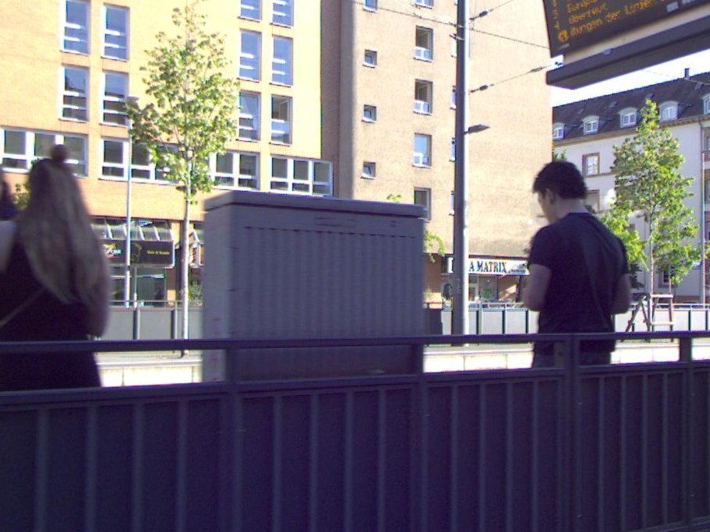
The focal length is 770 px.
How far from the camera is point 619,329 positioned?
324cm

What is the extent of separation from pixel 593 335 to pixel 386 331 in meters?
0.94

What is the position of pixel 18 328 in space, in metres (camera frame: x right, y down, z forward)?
(-1.13, 0.20, 2.60)

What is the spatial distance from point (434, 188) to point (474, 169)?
2.87 m

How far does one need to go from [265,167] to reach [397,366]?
34.5 metres

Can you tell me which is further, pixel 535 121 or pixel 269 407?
pixel 535 121

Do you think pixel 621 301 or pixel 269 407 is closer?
pixel 621 301

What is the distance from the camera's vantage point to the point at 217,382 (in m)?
11.3

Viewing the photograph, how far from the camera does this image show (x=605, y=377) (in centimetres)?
320

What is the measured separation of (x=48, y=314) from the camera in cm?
265

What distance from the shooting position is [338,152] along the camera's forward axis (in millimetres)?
38216

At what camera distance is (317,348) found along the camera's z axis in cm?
260

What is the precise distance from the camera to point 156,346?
7.41ft

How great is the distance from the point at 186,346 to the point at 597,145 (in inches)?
2732

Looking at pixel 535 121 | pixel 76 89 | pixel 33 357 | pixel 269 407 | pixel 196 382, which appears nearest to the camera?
pixel 33 357

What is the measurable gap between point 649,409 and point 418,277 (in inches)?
50.9

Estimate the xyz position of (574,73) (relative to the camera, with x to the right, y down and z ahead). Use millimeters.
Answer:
(1560, -1313, 5427)

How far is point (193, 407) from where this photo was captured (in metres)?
9.49

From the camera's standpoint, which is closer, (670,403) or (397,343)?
(397,343)

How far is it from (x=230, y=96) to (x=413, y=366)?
11.3 metres

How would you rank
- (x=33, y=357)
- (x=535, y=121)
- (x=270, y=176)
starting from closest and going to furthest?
(x=33, y=357)
(x=270, y=176)
(x=535, y=121)

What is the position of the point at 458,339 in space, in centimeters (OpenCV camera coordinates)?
(38, 26, 277)

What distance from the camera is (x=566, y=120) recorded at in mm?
71025
